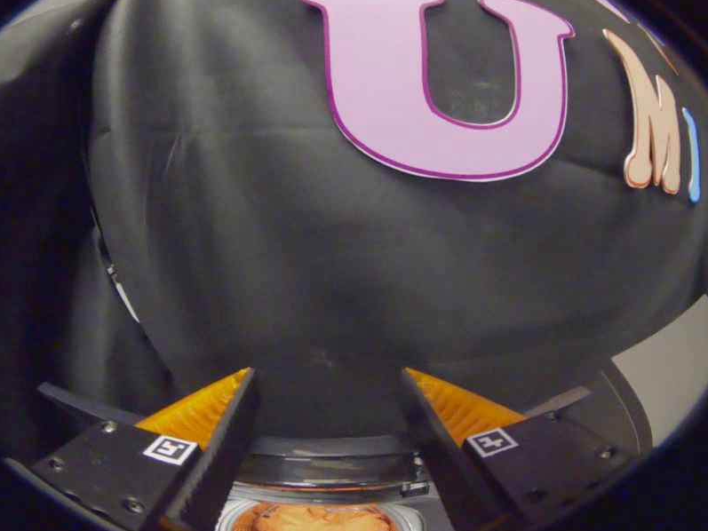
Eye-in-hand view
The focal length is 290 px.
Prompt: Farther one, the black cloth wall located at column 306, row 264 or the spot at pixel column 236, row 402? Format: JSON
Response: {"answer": "black cloth wall located at column 306, row 264"}

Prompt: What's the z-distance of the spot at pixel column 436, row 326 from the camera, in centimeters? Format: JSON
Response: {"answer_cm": 37}

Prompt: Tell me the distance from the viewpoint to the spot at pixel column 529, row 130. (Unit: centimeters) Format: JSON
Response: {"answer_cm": 24}

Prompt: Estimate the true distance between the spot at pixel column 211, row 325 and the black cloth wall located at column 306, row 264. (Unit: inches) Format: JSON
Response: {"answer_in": 6}

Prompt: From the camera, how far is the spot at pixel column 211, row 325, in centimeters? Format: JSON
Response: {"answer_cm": 34}

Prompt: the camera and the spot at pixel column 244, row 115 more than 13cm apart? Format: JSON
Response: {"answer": true}

